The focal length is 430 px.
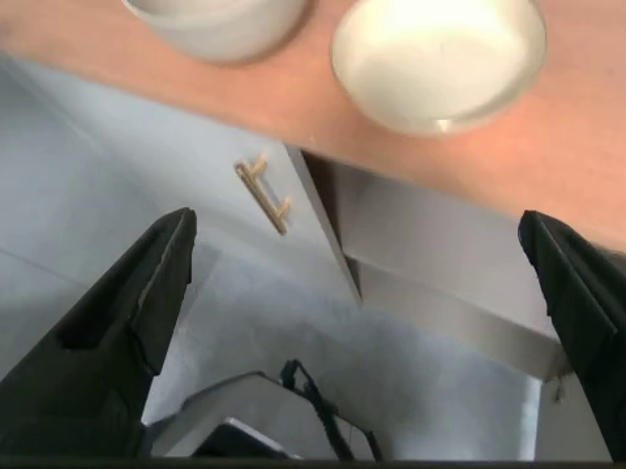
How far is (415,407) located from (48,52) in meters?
0.919

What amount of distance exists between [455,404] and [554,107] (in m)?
0.806

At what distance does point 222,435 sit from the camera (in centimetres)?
77.8

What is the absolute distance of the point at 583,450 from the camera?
1.857 feet

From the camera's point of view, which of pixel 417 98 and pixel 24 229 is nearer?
pixel 417 98

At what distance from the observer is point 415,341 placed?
99.5cm

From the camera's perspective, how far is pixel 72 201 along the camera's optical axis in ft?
2.202

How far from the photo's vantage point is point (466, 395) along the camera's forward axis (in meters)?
0.935

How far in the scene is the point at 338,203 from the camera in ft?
2.298

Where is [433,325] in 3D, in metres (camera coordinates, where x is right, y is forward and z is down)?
(0.249, 0.868, 0.186)

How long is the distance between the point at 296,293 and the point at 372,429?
0.366 meters

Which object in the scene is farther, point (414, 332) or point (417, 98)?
point (414, 332)

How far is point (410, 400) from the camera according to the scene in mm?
959

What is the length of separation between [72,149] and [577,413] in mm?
852

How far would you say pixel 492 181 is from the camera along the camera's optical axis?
278mm

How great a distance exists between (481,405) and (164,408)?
76.6cm

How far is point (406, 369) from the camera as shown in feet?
3.217

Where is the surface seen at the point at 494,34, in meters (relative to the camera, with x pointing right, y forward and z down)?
(0.138, 0.316, -0.152)

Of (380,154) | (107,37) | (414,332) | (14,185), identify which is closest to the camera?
(380,154)

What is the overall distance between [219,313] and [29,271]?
52.4 cm

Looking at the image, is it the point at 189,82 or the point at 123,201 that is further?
the point at 123,201

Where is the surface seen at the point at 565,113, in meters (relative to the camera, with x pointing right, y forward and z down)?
(0.178, 0.292, -0.085)

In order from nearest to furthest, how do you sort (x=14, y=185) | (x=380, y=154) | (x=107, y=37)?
(x=380, y=154), (x=107, y=37), (x=14, y=185)
